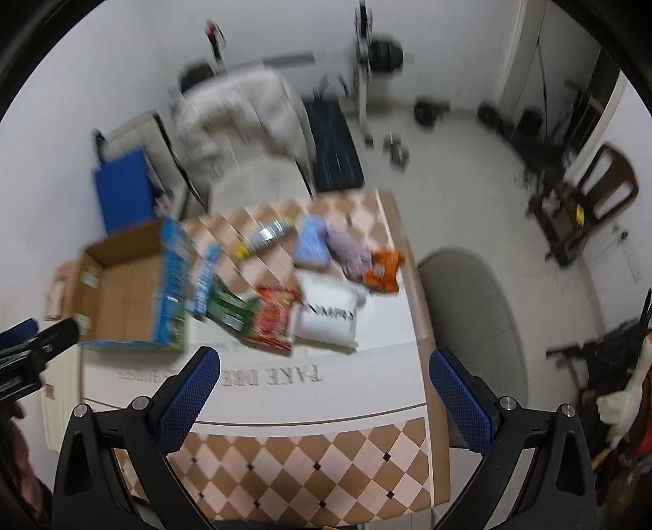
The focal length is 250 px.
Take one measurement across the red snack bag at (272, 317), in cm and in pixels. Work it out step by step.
Physical span: about 10.9 cm
Endpoints: (266, 345), (279, 287)
Span in pixels = sqrt((279 - 266)^2 + (345 - 287)^2) = 59 px
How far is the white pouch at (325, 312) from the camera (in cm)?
43.1
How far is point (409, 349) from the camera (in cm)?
41.7
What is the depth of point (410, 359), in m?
0.41
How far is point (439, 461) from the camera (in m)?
0.33
